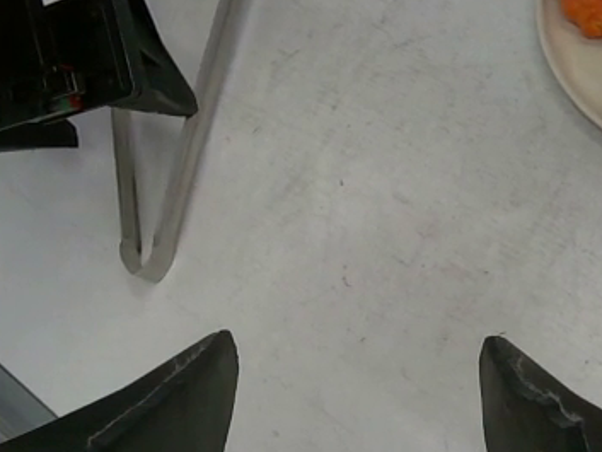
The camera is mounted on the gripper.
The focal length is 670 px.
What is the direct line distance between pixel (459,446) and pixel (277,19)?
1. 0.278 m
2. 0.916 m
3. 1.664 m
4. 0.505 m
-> 1.
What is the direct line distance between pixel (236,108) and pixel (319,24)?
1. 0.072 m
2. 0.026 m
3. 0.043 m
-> 1.
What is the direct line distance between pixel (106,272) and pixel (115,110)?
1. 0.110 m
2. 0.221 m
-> 1.
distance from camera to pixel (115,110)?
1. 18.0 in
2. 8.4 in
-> 1.
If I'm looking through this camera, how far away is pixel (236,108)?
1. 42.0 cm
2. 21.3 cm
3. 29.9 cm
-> 1.
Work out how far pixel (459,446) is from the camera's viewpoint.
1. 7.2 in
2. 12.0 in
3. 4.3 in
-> 2.
